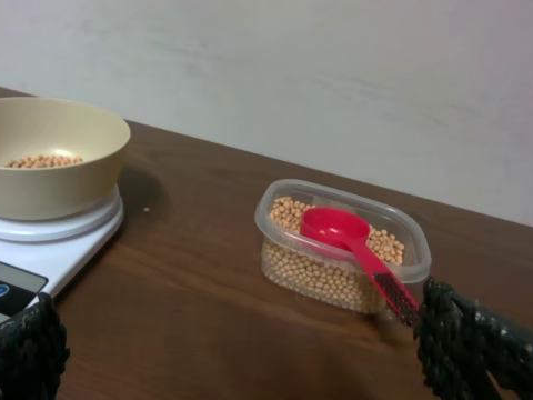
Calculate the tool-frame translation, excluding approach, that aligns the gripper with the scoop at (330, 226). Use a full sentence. Aligning the claw with the scoop at (330, 226) in the end effector's frame takes 9.5cm right and 10.1cm down.
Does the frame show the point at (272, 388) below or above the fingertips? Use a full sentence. In the frame, the point at (272, 388) is below the fingertips.
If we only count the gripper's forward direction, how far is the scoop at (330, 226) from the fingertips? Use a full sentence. The gripper's remaining advance to be level with the scoop at (330, 226) is 24.0cm.
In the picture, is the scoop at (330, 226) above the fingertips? Yes.
